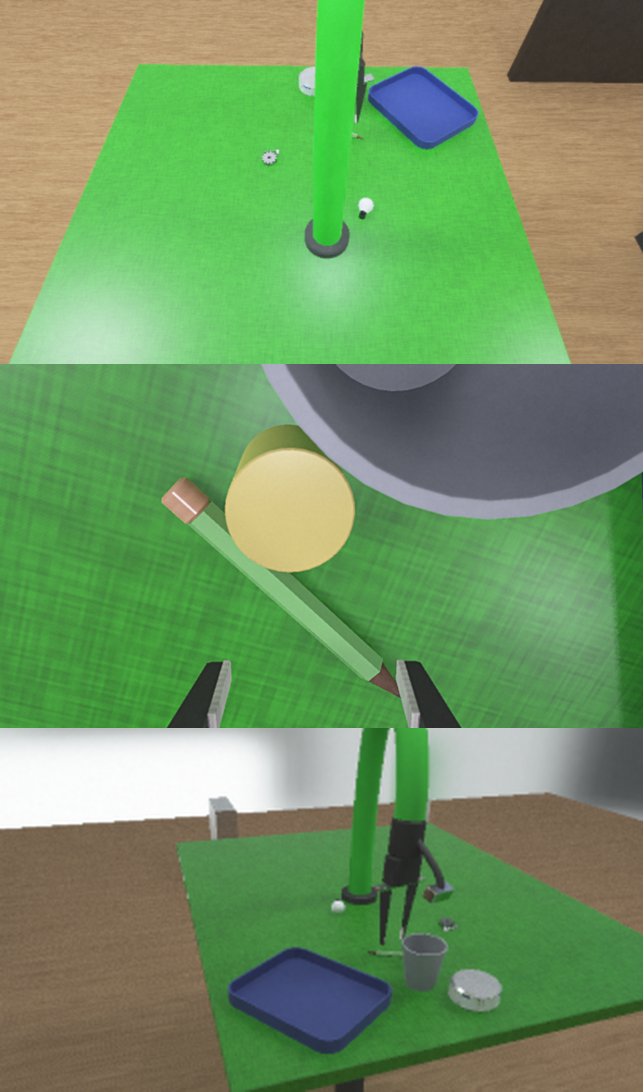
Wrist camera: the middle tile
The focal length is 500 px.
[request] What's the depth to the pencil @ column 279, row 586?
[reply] From the viewpoint of this photo, the pencil @ column 279, row 586 is 0.158 m away.
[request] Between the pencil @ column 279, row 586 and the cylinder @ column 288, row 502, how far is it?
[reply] In the real scene, the cylinder @ column 288, row 502 and the pencil @ column 279, row 586 are separated by 0.049 m, point to point.
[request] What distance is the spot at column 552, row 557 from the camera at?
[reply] From where the picture was taken, the spot at column 552, row 557 is about 0.172 m away.
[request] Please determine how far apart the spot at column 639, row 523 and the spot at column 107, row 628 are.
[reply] The real-world distance between the spot at column 639, row 523 and the spot at column 107, row 628 is approximately 0.185 m.
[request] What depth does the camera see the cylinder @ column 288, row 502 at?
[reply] The camera sees the cylinder @ column 288, row 502 at a depth of 0.114 m.
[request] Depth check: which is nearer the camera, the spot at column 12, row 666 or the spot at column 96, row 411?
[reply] Between the spot at column 96, row 411 and the spot at column 12, row 666, the nearer to the camera turns out to be the spot at column 96, row 411.
